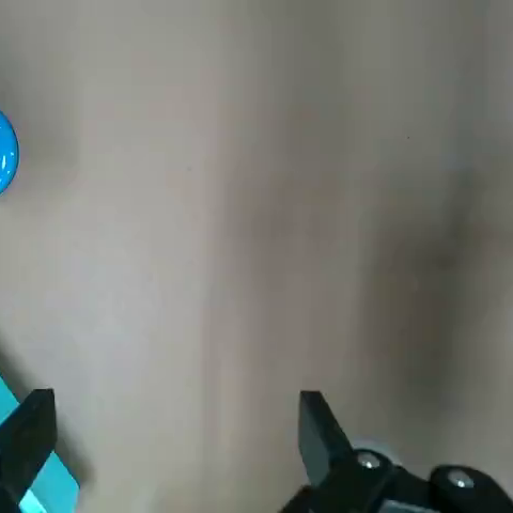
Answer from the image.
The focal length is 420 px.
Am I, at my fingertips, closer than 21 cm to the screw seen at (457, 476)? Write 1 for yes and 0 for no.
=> 1
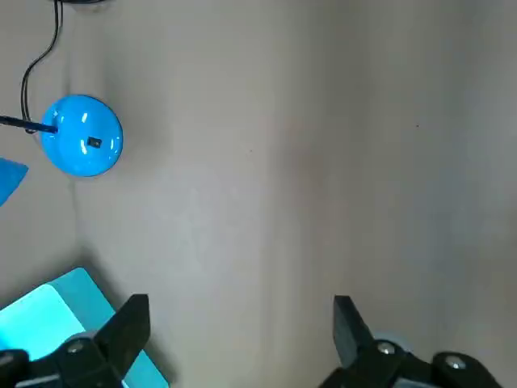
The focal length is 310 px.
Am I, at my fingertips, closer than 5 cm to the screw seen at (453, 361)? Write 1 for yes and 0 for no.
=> 0
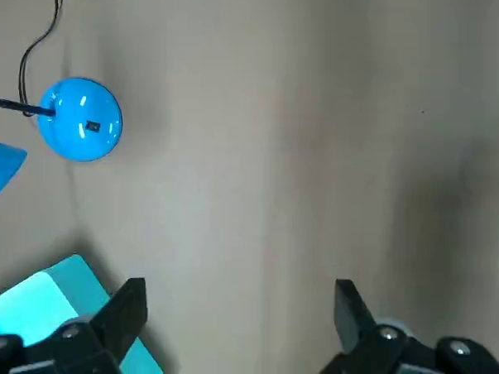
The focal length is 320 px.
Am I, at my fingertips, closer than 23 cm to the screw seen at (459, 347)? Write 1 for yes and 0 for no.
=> 1
